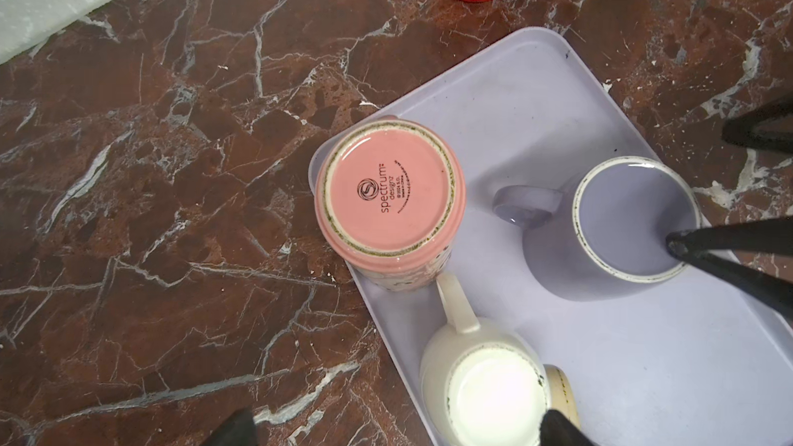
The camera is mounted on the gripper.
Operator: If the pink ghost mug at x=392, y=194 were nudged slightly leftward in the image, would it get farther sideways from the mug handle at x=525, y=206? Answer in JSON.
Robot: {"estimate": "yes"}
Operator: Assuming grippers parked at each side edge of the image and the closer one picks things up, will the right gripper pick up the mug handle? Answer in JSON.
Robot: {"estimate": "yes"}
